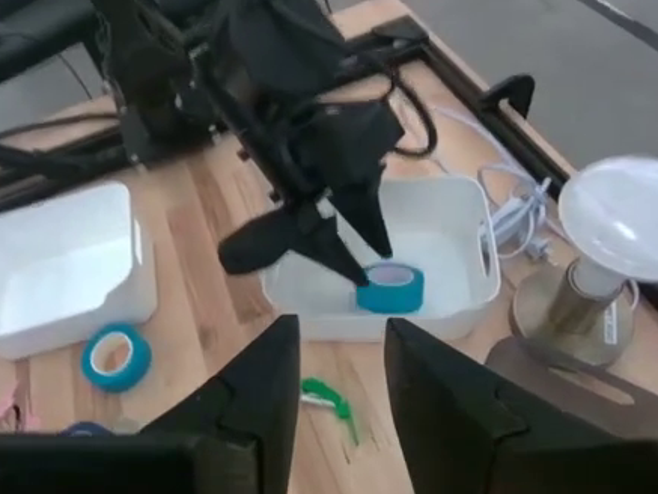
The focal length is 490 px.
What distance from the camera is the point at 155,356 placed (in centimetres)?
48.2

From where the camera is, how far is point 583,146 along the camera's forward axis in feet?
5.922

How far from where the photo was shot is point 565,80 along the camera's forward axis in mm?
2027

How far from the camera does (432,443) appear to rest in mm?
79

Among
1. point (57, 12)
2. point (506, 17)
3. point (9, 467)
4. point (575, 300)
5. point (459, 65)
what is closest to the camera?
point (9, 467)

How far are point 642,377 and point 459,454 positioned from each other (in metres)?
0.439

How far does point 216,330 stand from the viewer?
492 mm

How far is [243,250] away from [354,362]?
18.2 cm

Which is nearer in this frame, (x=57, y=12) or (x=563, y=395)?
(x=563, y=395)

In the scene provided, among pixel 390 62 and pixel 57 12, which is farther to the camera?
pixel 57 12

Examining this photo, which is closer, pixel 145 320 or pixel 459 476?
pixel 459 476

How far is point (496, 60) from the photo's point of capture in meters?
2.158

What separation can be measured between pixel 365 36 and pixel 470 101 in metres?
0.209

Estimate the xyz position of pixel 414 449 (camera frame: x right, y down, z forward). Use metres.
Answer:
(0.015, 0.036, 0.086)

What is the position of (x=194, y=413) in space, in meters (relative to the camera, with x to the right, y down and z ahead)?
(-0.018, 0.022, 0.062)

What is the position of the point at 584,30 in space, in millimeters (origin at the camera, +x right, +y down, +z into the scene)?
(1114, -943, 2202)

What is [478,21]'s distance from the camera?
7.721ft

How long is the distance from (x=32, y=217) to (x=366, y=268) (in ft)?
1.206

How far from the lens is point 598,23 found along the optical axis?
221.8 cm

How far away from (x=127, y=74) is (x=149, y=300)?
0.850ft

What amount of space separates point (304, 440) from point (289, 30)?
1.062ft

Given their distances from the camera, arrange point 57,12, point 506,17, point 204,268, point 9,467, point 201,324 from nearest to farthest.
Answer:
point 9,467, point 201,324, point 204,268, point 57,12, point 506,17

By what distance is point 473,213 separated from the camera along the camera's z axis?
0.473m
